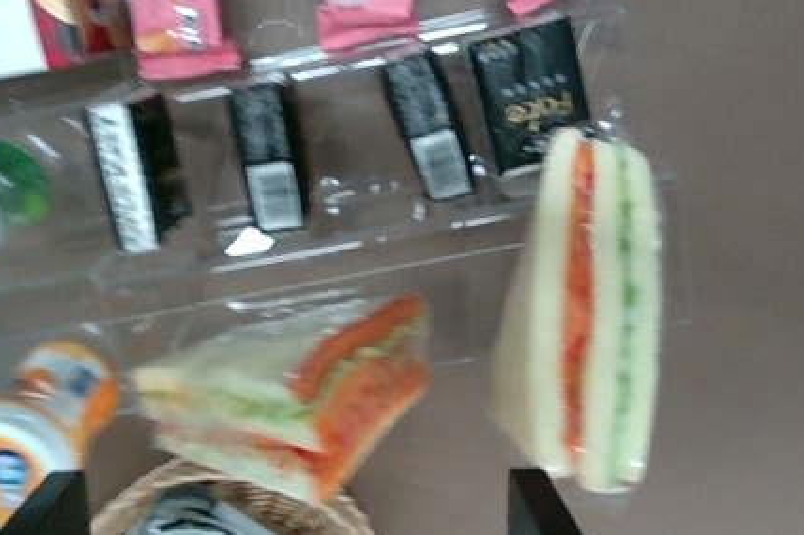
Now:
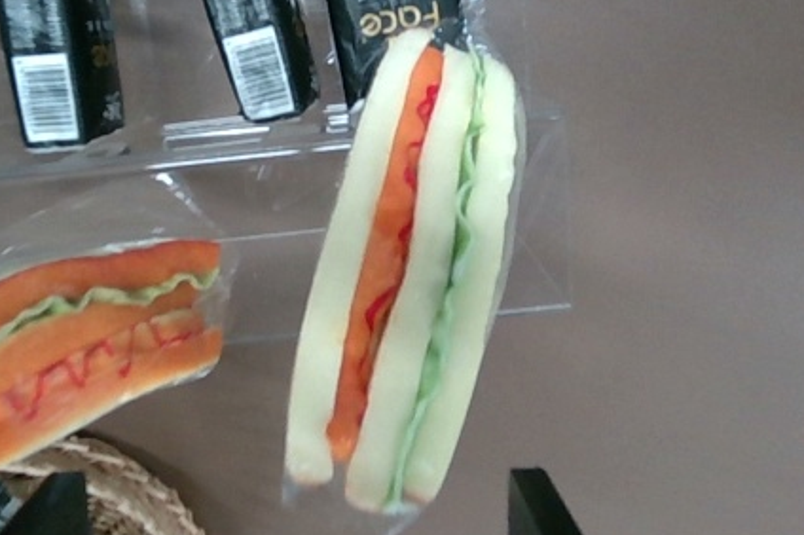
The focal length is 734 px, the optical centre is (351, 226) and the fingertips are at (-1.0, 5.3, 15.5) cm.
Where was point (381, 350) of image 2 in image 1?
[587, 380]
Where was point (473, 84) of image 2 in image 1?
[619, 169]
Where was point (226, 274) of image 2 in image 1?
[426, 321]
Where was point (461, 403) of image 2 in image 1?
[648, 413]
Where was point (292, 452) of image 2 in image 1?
[543, 458]
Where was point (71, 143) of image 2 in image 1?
[294, 229]
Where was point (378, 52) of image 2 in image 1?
[524, 134]
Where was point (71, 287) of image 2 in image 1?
[346, 349]
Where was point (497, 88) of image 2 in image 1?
[637, 170]
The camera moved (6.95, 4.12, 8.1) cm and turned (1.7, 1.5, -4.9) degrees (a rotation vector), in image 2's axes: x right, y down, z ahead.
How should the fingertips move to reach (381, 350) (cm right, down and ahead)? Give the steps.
Match in image 1: (587, 380)
Lens distortion: small
Without the rotation = (587, 380) rotated by (-1.7, -1.5, 4.9) degrees = (553, 420)
Disparity in x = 553 - 381 = 172 px
Pixels from centre = 553 - 351 = 202 px
Depth = (focal length * move right - pixels from centre * move ahead) / disparity = (734 * 6.95 - 202 * 8.1) / 172 = (5101.3 - 1636.2) / 172 = 3465.1 / 172 = 20.1 cm
Right of the camera = (x - centre x) * depth / focal length = (381 - 351) * 20.1 / 734 = 0.8 cm
Down from the camera = (y - centre y) * depth / focal length = (350 - 226) * 20.1 / 734 = 3.4 cm
From the fingertips = (right, down, depth) - fingertips = (0.8, 3.4, 20.1) - (-1.0, 5.3, 15.5) = (1.8, -1.9, 4.6) cm
Between the fingers? no
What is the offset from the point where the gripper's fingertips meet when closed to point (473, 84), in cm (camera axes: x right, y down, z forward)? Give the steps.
Match in image 1: (619, 169)
Lens distortion: small
Without the rotation = (619, 169) rotated by (-1.7, -1.5, 4.9) degrees = (600, 213)
Disparity in y = 213 - 84 = 129 px
Pixels from centre = 213 - 226 = -13 px
Depth = (focal length * move down - pixels from centre * move ahead) / disparity = (734 * 4.12 - (-13) * 8.1) / 129 = (3024.08 - (-105.3)) / 129 = 3129.38 / 129 = 24.3 cm
Right of the camera = (x - centre x) * depth / focal length = (473 - 351) * 24.3 / 734 = 4.0 cm
Down from the camera = (y - centre y) * depth / focal length = (84 - 226) * 24.3 / 734 = -4.7 cm
From the fingertips = (right, down, depth) - fingertips = (4.0, -4.7, 24.3) - (-1.0, 5.3, 15.5) = (5.0, -10.0, 8.8) cm
Between the fingers? no
